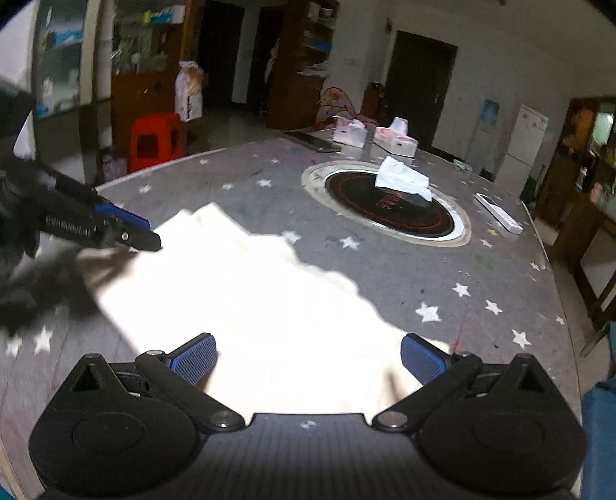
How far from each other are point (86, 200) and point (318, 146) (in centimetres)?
53.6

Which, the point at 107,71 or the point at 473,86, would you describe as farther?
the point at 473,86

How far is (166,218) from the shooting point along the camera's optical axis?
0.306 metres

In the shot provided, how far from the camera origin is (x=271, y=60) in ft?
10.461

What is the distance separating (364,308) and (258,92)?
4.725 m

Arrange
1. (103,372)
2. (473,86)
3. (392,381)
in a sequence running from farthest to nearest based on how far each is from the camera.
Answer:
(473,86), (392,381), (103,372)

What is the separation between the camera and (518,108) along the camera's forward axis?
2998mm

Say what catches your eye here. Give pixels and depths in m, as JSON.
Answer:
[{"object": "phone", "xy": [312, 140], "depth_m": 0.664}, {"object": "red stool", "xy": [154, 140], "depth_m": 1.603}]

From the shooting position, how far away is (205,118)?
2.048 m

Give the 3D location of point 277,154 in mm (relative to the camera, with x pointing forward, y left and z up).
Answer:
(551, 62, 227)

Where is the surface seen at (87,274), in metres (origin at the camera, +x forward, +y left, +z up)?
(0.210, 0.207, -0.008)

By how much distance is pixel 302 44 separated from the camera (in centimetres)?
287.8

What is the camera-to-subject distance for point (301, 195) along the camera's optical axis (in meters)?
0.407

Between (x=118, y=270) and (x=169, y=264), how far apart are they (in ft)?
0.162

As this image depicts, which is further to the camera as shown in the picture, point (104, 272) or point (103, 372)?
point (104, 272)

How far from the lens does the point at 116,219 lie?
17.4 cm

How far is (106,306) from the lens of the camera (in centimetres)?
18.8

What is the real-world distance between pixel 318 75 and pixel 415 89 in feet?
5.313
